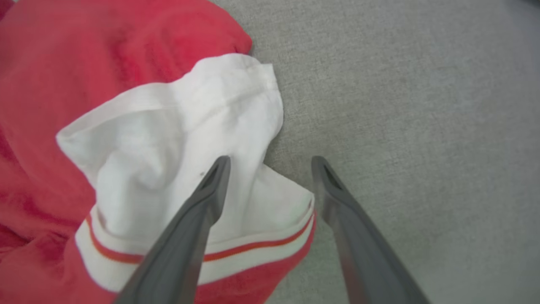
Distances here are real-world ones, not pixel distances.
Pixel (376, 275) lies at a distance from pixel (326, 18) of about 16.2 cm.
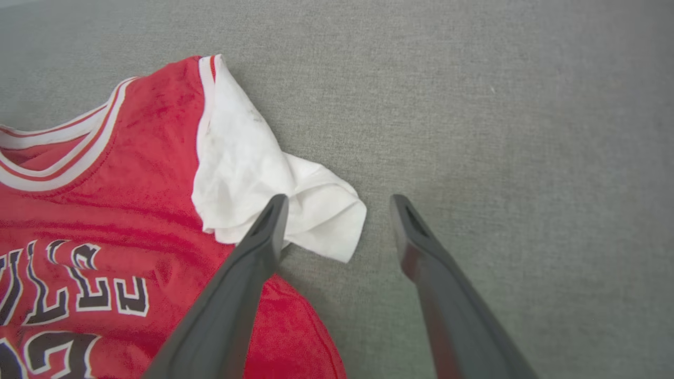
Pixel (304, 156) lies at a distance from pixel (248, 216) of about 5.1 cm.
